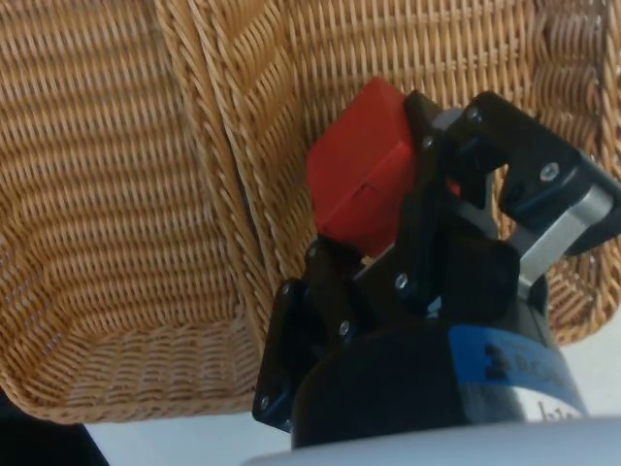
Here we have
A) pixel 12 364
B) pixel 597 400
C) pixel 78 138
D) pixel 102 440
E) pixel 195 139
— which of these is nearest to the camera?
pixel 195 139

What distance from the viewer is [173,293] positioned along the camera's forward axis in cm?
42.2

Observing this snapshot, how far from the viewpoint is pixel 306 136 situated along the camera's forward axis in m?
0.345

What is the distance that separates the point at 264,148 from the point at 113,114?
108 mm

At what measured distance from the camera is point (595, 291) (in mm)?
336

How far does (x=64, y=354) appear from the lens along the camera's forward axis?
0.438m

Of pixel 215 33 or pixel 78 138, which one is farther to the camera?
pixel 78 138

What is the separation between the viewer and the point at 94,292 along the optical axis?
0.427 meters

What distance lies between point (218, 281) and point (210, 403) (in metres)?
0.082

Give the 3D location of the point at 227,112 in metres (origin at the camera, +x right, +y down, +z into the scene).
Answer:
(-0.041, -0.063, 0.285)

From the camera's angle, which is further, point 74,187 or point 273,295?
point 74,187

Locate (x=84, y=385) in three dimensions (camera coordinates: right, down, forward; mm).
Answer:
(-163, 102, 426)

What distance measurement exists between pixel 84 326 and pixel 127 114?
176mm

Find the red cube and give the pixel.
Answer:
[361,178]

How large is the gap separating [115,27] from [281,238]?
147 millimetres

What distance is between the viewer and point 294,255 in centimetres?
34.4

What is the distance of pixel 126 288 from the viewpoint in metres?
0.422

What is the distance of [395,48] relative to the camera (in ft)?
1.043
